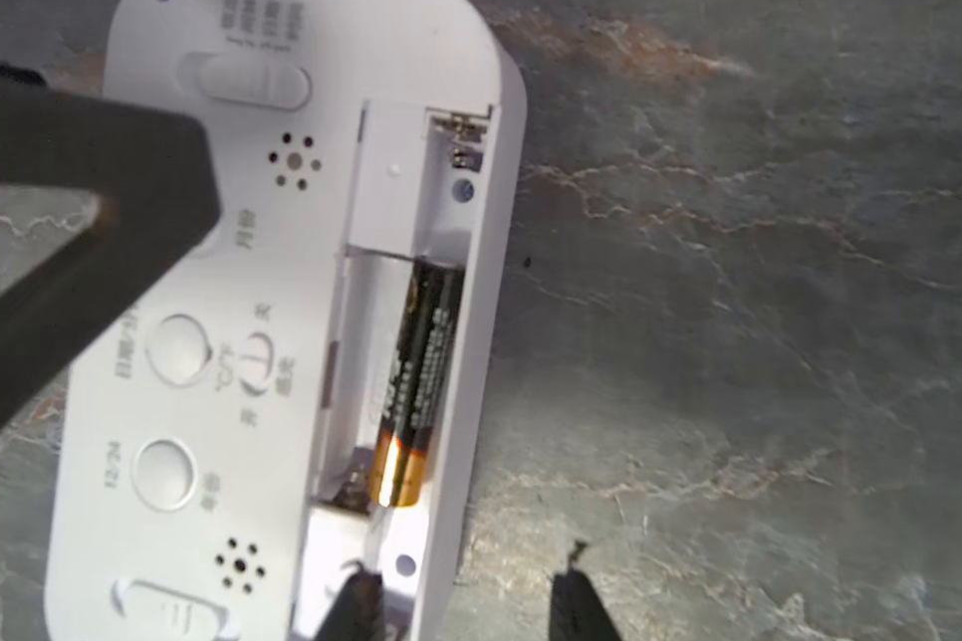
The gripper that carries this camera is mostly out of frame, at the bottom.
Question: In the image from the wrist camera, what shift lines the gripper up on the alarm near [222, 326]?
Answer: Left 0.044 m, then up 0.019 m.

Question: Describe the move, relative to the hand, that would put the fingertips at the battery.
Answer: Left 0.008 m, then up 0.014 m, then forward 0.032 m.

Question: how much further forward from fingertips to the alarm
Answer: 0.040 m.

